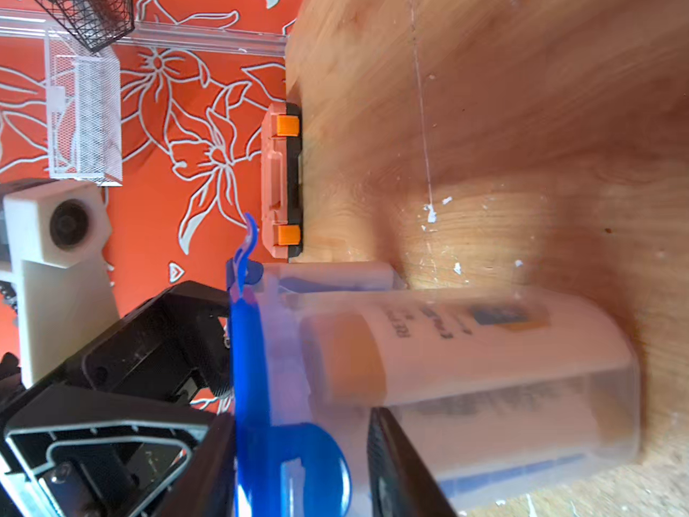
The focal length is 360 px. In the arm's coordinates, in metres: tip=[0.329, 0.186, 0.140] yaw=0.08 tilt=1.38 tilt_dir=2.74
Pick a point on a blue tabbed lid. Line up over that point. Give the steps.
Blue tabbed lid: at (292, 467)
Where the gripper would land: (307, 429)
Offset right in the image ≈ 0.006 m, ignoring height (the point only appears left of the landing spot because of the viewpoint)
Offset up in the image ≈ -0.005 m
Image right, in the arm's axes = (cos(yaw), sin(yaw)) = (cos(0.08), sin(0.08)) = (0.997, 0.080)
Image up, in the arm's axes = (-sin(yaw), cos(yaw)) = (-0.080, 0.997)
Move = offset right × image right + offset up × image up = 0.006 × (0.997, 0.080) + (-0.005) × (-0.080, 0.997) = (0.006, -0.005) m
Goal = tip + move = (0.329, 0.186) + (0.006, -0.005) = (0.335, 0.181) m
Length of the move = √(0.006² + (-0.005)²) = 0.008 m
Lined up already (within 0.02 m)? 0.008 < 0.02, so yes
